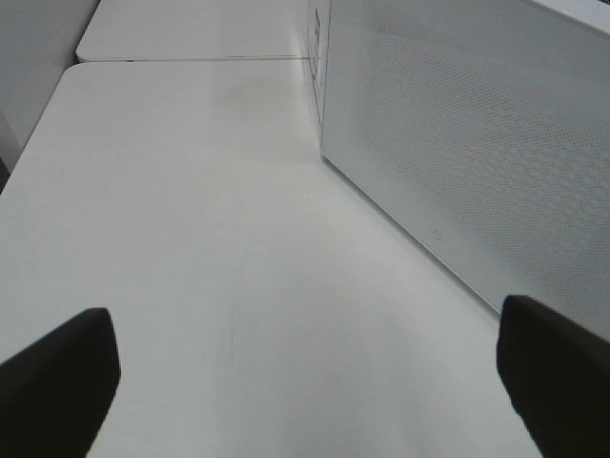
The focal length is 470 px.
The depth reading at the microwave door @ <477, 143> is three hundred fifty-three millimetres.
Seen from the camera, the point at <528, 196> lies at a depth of three hundred thirty-five millimetres.
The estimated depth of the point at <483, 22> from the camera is three hundred seven millimetres.
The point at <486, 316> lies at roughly four hundred twenty-two millimetres from the camera.
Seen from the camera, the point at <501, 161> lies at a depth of three hundred forty-one millimetres.
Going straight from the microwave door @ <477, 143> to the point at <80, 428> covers three hundred twenty-two millimetres.
